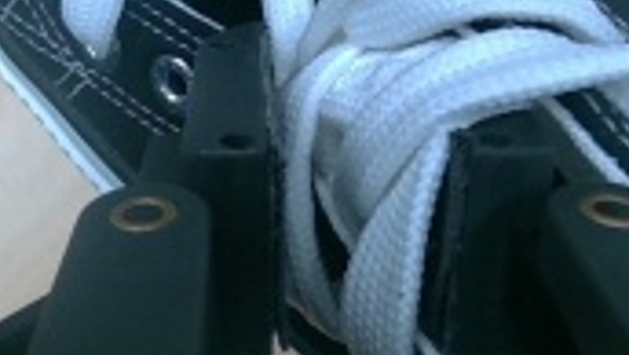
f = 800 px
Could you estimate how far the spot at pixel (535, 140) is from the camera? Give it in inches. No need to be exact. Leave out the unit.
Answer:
3
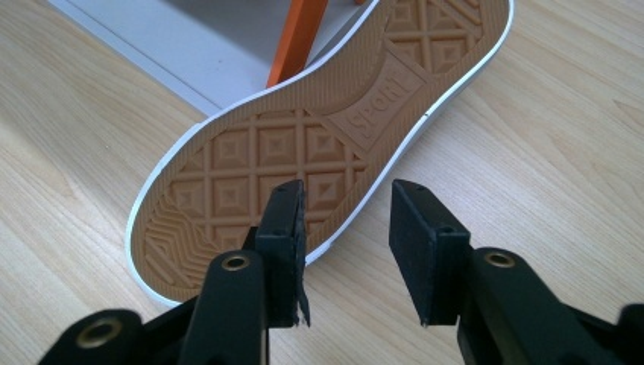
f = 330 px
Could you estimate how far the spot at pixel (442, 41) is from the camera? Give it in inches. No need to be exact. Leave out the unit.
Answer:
7
